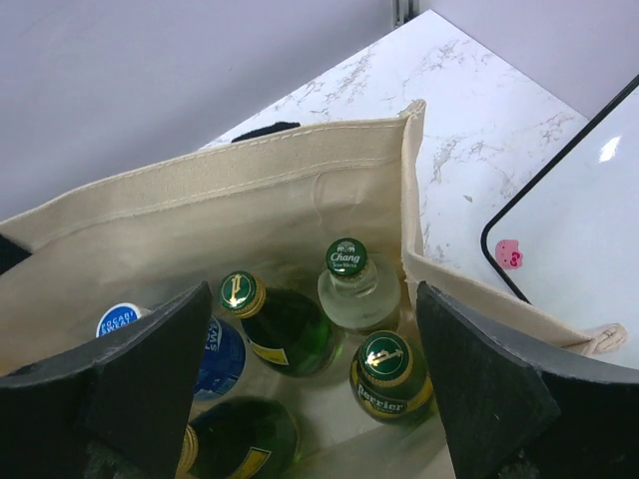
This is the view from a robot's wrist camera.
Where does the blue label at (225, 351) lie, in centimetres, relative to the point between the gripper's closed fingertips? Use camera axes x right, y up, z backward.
(-6.4, -5.8, -12.7)

